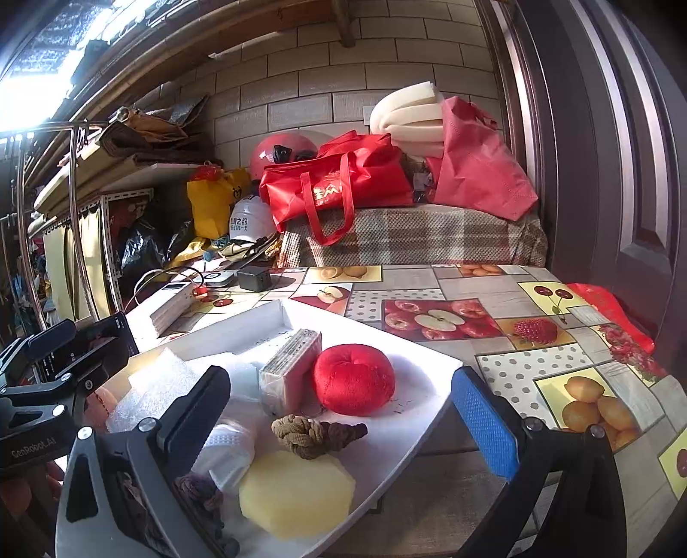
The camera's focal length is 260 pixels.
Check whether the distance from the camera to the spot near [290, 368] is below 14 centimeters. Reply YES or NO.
NO.

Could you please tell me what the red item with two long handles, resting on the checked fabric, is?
A red bag

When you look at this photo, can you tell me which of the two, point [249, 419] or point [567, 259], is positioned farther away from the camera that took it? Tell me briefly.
Point [567, 259] is farther.

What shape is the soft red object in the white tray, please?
Round

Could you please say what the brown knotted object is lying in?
A shallow white tray

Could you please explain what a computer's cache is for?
A cache keeps frequently used data close at hand so the computer can get to it more quickly.

